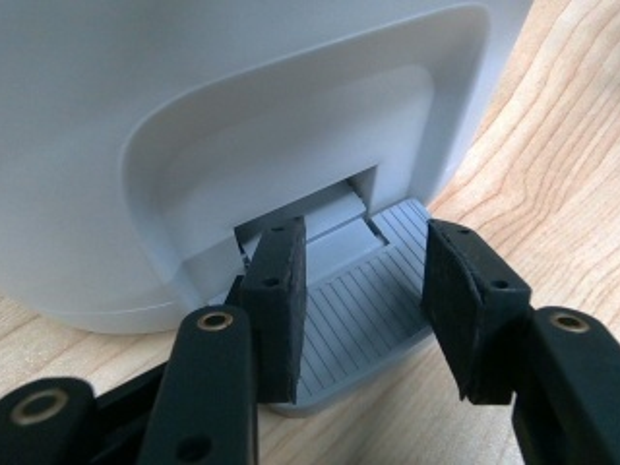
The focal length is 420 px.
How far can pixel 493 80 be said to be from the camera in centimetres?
9.9

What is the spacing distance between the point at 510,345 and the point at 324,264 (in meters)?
0.047

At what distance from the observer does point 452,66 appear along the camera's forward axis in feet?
0.286

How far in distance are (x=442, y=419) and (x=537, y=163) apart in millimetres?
102

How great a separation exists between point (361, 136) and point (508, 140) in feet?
0.301

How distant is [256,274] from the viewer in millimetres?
76

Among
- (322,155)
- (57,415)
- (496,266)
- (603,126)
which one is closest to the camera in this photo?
(57,415)

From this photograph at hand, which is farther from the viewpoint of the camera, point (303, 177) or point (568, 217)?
point (568, 217)

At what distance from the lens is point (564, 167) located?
151 millimetres

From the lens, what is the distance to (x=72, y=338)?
4.67 inches

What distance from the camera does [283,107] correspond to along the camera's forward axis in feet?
0.245

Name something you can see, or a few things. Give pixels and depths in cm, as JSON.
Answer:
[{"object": "grey ribbed pedal", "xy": [365, 291], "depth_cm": 10.0}]

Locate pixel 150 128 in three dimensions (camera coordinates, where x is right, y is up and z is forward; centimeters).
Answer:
(-2.3, 1.5, 6.1)

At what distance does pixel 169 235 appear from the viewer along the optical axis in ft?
0.276

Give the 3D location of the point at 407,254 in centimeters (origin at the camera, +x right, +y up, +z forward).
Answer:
(2.5, -0.6, 10.6)

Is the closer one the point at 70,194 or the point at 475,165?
the point at 70,194

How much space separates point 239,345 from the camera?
63 mm

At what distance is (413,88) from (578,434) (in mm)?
71
